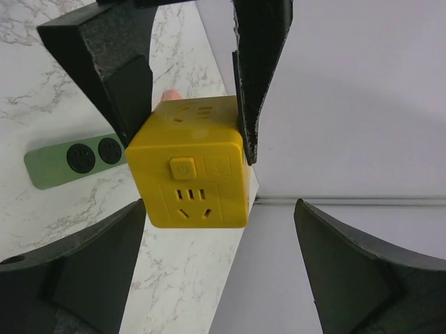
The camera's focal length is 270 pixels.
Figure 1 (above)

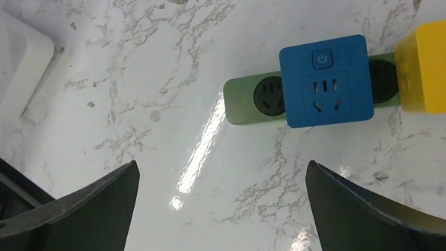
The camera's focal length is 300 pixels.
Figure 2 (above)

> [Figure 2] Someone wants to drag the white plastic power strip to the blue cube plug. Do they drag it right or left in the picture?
right
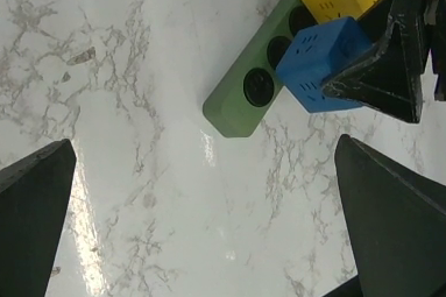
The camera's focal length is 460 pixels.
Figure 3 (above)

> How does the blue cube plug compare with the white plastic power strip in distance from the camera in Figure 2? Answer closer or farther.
closer
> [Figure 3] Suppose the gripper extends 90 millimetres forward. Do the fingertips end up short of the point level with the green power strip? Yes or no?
yes
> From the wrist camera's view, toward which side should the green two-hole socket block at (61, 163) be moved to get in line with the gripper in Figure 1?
right
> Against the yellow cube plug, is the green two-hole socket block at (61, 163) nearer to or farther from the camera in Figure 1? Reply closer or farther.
farther
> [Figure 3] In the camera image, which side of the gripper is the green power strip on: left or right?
right
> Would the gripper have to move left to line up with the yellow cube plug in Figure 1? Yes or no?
yes
